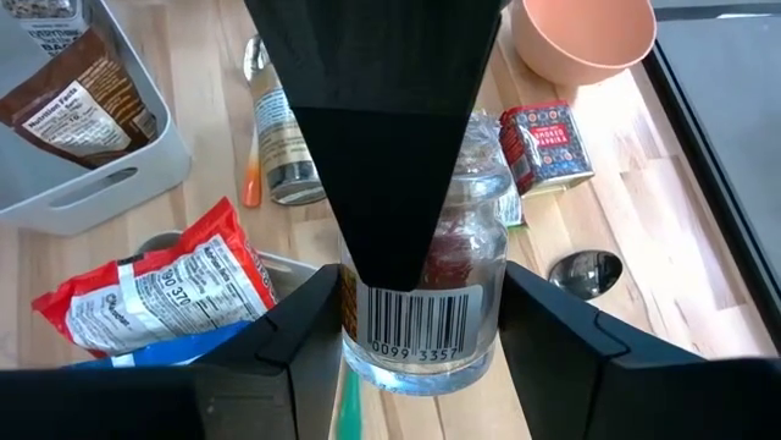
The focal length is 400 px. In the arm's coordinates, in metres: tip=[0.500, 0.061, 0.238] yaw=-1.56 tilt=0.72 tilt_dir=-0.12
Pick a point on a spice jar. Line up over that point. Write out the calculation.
Spice jar: pixel (419, 334)
Spot straight below the gripper: (426, 286)
Gap right in the picture ~ -0.005 m
Gap up in the picture ~ -0.014 m
Picture right, in the arm's axes = (cos(yaw), sin(yaw)) = (cos(-1.56), sin(-1.56)) = (0.011, -1.000)
Picture up, in the arm's axes = (-sin(yaw), cos(yaw)) = (1.000, 0.011)
Move = gap right * picture right + gap up * picture up = -0.005 * (0.011, -1.000) + (-0.014) * (1.000, 0.011) = (-0.014, 0.005) m
Target = tip + move = (0.500, 0.061) + (-0.014, 0.005) = (0.486, 0.066) m
Length of the move = sqrt((-0.014)**2 + 0.005**2) = 0.015 m
Lined up before the move (within 0.02 m)? 0.015 < 0.02, so yes
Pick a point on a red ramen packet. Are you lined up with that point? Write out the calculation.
Red ramen packet: pixel (166, 293)
Spot straight below the gripper: (426, 286)
Gap right in the picture ~ -0.122 m
Gap up in the picture ~ 0.016 m
Picture right, in the arm's axes = (cos(yaw), sin(yaw)) = (cos(-1.56), sin(-1.56)) = (0.011, -1.000)
Picture up, in the arm's axes = (-sin(yaw), cos(yaw)) = (1.000, 0.011)
Move = gap right * picture right + gap up * picture up = -0.122 * (0.011, -1.000) + 0.016 * (1.000, 0.011) = (0.015, 0.122) m
Target = tip + move = (0.500, 0.061) + (0.015, 0.122) = (0.515, 0.183) m
Length of the move = sqrt(0.015**2 + 0.122**2) = 0.123 m
Lined up (within 0.02 m)? 0.123 >= 0.02, so no
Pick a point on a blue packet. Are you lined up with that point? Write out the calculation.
Blue packet: pixel (175, 352)
Spot straight below the gripper: (426, 286)
Gap right in the picture ~ -0.114 m
Gap up in the picture ~ -0.015 m
Picture right, in the arm's axes = (cos(yaw), sin(yaw)) = (cos(-1.56), sin(-1.56)) = (0.011, -1.000)
Picture up, in the arm's axes = (-sin(yaw), cos(yaw)) = (1.000, 0.011)
Move = gap right * picture right + gap up * picture up = -0.114 * (0.011, -1.000) + (-0.015) * (1.000, 0.011) = (-0.016, 0.114) m
Target = tip + move = (0.500, 0.061) + (-0.016, 0.114) = (0.484, 0.175) m
Length of the move = sqrt((-0.016)**2 + 0.114**2) = 0.115 m
Lined up (within 0.02 m)? 0.115 >= 0.02, so no
